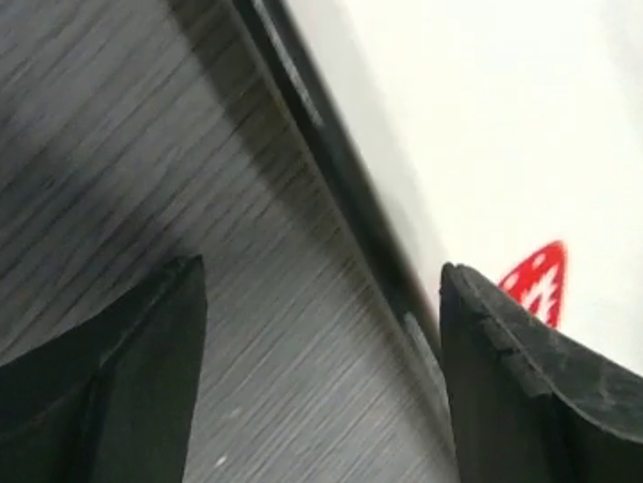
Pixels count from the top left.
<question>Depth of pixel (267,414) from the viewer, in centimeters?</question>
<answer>17.3 centimeters</answer>
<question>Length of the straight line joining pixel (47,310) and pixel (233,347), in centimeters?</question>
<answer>3.9 centimeters</answer>
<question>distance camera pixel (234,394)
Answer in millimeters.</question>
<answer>167 millimeters</answer>
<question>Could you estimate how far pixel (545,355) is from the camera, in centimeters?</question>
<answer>9.5 centimeters</answer>
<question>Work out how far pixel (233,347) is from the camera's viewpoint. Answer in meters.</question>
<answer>0.163 meters</answer>
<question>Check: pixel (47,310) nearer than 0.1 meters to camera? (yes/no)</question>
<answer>No</answer>
